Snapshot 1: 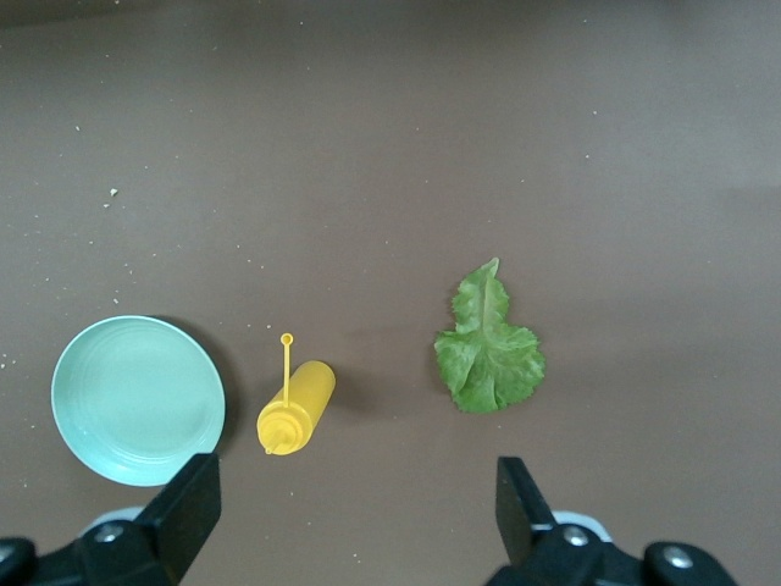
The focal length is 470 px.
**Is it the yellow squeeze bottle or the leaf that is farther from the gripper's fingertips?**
the leaf

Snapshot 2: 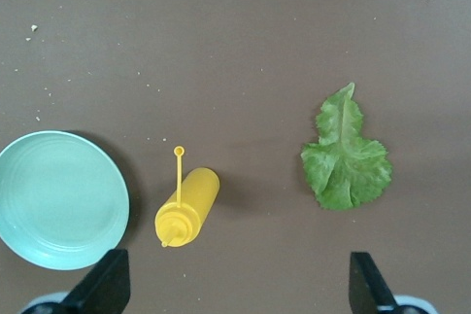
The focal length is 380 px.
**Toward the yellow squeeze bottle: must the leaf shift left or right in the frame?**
left

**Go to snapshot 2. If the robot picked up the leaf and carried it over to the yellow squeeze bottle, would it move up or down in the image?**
down

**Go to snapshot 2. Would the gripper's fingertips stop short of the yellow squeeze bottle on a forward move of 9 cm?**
yes

